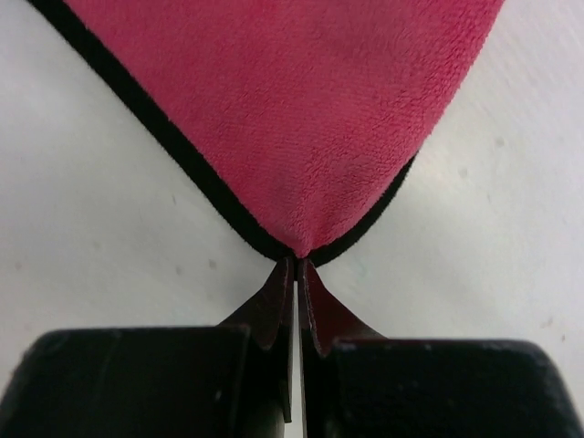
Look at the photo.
The additional distance from the camera to the spot at pixel (x=353, y=246), beyond the spot at pixel (x=346, y=322), is 7.8cm.
Looking through the camera, the spot at pixel (x=247, y=260) is about 16.2cm away.
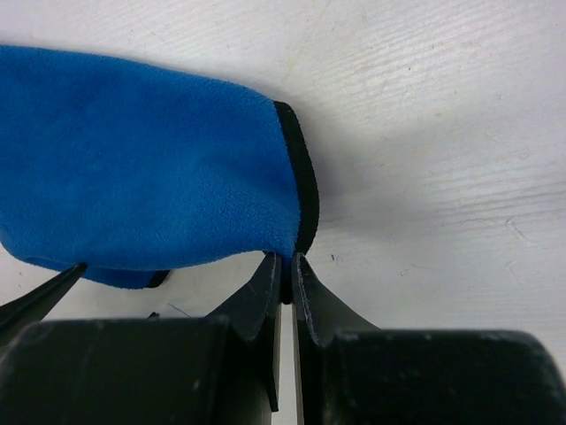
The additional distance from the camera to the spot at pixel (x=126, y=286), beyond the spot at pixel (x=329, y=305), is 17.1cm.
Looking through the camera, the spot at pixel (x=49, y=35) is about 24.1cm away.
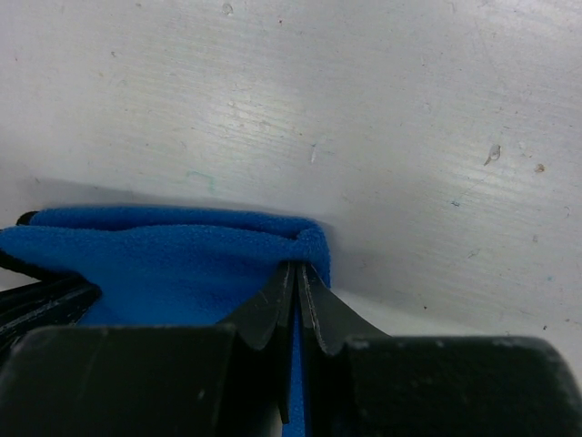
Looking through the camera, the spot at pixel (x=287, y=287) is about 11.1cm away.
